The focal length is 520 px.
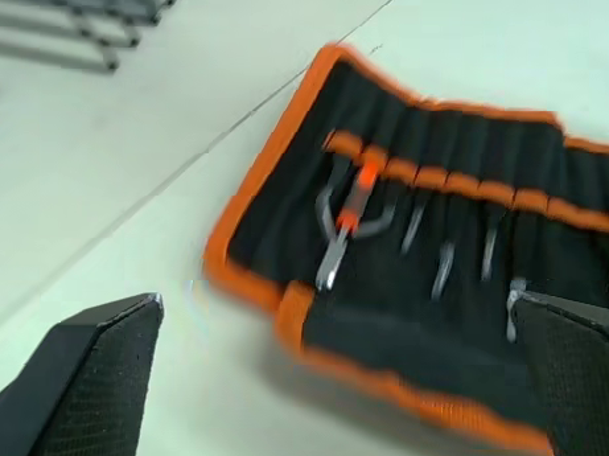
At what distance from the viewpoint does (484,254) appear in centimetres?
22.0

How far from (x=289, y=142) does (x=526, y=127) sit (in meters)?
0.125

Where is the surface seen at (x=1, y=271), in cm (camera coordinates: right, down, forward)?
(-12.3, 1.8, 20.7)

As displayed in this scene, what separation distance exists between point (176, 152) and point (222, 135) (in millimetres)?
26

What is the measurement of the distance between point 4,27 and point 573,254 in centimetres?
35.1

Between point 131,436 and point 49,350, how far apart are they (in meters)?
0.023

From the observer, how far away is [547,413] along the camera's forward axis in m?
0.089

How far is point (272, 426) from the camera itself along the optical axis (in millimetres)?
171

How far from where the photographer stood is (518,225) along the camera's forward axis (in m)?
0.230

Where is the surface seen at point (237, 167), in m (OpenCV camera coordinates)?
(-0.033, -0.029, 0.254)

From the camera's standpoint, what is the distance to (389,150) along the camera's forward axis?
0.854 feet

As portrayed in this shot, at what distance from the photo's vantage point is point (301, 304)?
0.187 meters

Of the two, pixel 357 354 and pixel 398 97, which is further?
pixel 398 97

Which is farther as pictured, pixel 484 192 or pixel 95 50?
pixel 95 50

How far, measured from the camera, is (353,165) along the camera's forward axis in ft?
0.812

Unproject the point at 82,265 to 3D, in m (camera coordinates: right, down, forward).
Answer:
(-0.092, 0.015, 0.212)

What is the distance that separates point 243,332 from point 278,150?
0.094 meters

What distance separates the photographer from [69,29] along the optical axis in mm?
332

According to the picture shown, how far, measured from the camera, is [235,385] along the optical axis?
18.0cm

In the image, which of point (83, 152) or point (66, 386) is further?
point (83, 152)

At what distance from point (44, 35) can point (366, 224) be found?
0.246 m

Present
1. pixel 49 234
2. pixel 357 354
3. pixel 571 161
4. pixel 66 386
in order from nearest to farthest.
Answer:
1. pixel 66 386
2. pixel 357 354
3. pixel 49 234
4. pixel 571 161

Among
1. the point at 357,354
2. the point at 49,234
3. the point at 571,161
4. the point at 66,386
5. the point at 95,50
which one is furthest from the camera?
the point at 95,50
